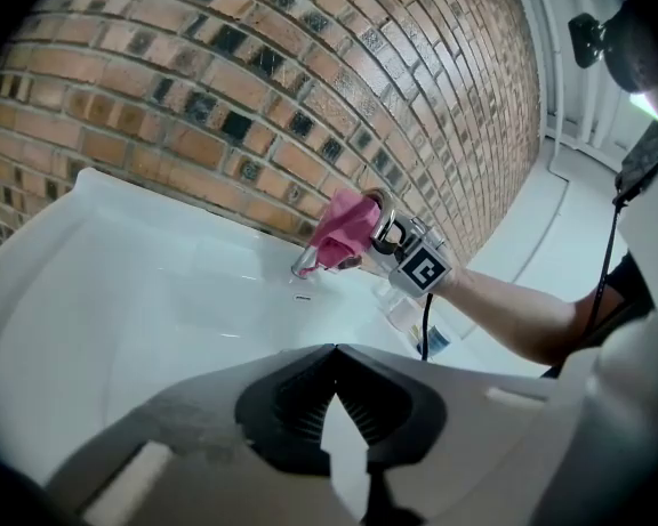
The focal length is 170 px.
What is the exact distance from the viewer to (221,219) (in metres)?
0.310

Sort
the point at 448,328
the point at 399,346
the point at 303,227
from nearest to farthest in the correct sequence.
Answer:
1. the point at 303,227
2. the point at 399,346
3. the point at 448,328

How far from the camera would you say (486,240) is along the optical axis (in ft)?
3.483

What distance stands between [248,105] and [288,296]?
0.376 metres

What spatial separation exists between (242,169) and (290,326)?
34.6cm

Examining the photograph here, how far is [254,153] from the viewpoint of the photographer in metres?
0.264

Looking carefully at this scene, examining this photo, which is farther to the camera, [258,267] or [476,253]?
[476,253]

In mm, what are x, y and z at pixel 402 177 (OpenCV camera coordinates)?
(205, -237, 425)

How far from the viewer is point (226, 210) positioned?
1.020ft

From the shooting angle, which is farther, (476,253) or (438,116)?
(476,253)

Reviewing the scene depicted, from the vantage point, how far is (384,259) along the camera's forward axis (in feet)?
0.829

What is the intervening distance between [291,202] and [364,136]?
0.219m

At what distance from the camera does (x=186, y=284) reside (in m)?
0.246

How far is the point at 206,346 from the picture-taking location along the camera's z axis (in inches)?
10.25

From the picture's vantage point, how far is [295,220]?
1.281 ft

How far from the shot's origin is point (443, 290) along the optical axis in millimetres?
222

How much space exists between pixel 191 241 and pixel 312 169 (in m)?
0.277

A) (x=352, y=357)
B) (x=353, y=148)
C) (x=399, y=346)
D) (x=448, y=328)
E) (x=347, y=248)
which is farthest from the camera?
(x=448, y=328)

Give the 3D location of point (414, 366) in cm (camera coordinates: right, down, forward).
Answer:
(4.0, 4.9, 7.0)

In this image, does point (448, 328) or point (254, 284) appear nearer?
point (254, 284)

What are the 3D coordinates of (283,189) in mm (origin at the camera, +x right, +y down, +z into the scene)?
(-94, -152, 333)

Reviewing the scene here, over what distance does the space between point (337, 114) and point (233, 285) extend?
15.31 inches

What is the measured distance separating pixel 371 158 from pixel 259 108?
0.260 meters
